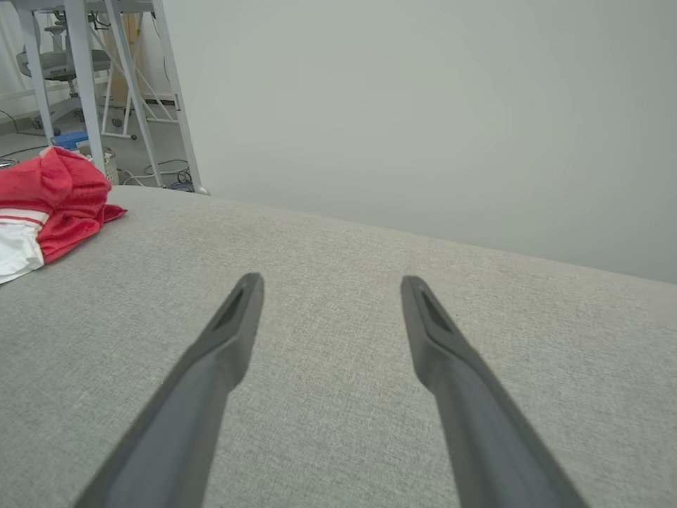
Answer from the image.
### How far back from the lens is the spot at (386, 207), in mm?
665 mm.

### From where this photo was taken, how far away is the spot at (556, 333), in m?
0.278 m.

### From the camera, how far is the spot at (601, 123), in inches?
18.6 in.

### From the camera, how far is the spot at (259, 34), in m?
0.587 m.

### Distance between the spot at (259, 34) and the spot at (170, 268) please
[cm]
47.0 cm.

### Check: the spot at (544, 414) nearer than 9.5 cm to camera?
No.

